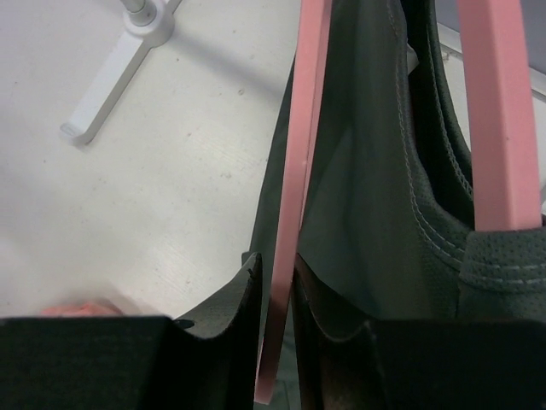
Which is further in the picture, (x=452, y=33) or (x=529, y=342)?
(x=452, y=33)

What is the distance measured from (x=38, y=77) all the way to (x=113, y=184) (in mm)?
195

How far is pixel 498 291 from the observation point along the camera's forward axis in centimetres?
7.4

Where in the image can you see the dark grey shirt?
(375,213)

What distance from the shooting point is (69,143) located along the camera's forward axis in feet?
1.449

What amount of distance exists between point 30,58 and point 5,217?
0.222 m

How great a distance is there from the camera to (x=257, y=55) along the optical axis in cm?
41.7

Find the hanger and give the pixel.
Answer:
(299, 163)

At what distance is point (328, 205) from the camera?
35.7cm

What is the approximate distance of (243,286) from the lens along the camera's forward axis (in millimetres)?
102

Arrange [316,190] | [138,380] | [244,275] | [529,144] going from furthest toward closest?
[316,190] → [244,275] → [529,144] → [138,380]

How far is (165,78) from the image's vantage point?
431 mm

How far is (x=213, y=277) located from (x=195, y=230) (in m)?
0.061

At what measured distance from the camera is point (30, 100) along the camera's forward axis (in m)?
0.457

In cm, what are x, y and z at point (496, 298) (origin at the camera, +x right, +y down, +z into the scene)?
(4.9, 2.0, 7.5)

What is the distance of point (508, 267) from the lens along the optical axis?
7.3 cm

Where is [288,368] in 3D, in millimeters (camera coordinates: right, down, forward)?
(9, 166, 352)

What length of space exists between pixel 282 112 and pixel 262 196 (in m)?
0.103

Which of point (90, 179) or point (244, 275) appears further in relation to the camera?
point (90, 179)
